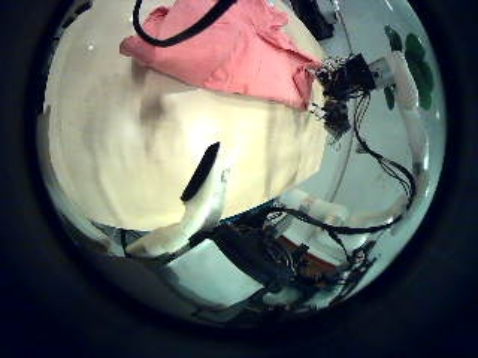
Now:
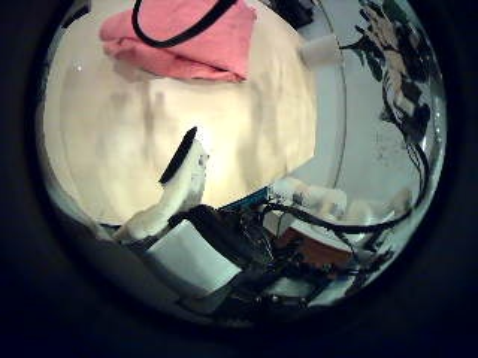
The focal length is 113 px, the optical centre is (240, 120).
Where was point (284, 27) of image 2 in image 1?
[308, 38]
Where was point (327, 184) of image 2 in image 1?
[323, 196]
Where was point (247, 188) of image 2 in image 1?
[256, 200]
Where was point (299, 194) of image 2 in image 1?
[306, 206]
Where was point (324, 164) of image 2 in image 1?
[322, 177]
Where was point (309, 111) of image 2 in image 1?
[318, 125]
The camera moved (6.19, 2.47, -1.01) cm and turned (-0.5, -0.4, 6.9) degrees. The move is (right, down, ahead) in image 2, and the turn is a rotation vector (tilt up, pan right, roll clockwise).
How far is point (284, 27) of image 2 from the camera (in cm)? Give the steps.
Match in image 1: (308, 38)
Lens distortion: too large to triangulate
Depth by eye ≈ 43.0 cm
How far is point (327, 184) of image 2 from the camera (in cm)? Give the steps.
Match in image 1: (323, 196)
Lens distortion: too large to triangulate
Depth by eye ≈ 87.7 cm
